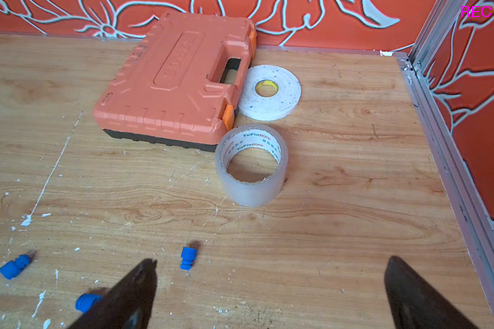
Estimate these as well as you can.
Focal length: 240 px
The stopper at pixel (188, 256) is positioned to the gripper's left.
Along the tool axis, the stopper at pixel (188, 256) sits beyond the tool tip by 12.2 cm.
